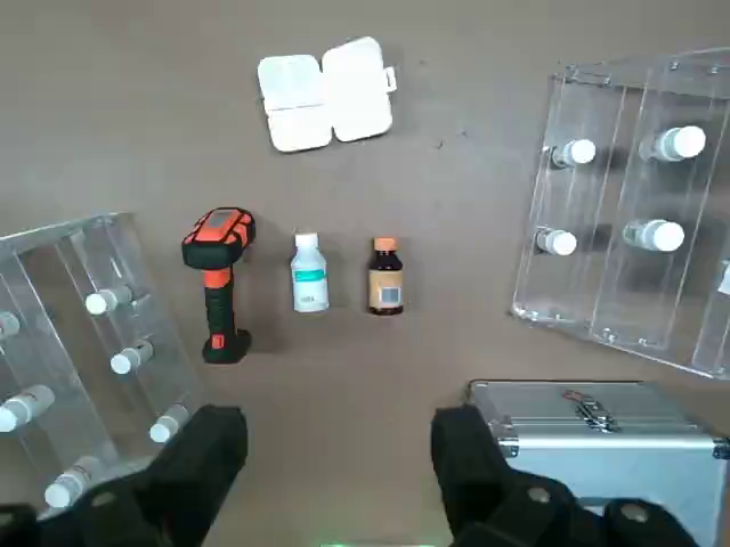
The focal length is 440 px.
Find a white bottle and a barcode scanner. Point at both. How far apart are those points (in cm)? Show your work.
White bottle: pixel (308, 264), depth ≈ 55.6 cm
Barcode scanner: pixel (224, 233), depth ≈ 52.3 cm
Offset across the image ≈ 10.3 cm
Depth offset = 55.6 − 52.3 = 3.3 cm
Distance = √(offset across the image² + depth offset²) = √(10.3² + 3.3²) = 10.8 cm
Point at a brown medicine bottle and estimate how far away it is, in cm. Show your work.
Location: (386, 267)
Edge pixels: (384, 237), (386, 314)
Size in the image = √((386 − 384)² + (314 − 237)²) = 77 px
Real size ≈ 9.8 cm
Distance = focal length × real size / size in the image = 440 × 9.8 / 77 = 56.0 cm
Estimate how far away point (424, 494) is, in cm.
65.1
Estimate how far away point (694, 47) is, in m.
0.531
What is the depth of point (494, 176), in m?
0.566
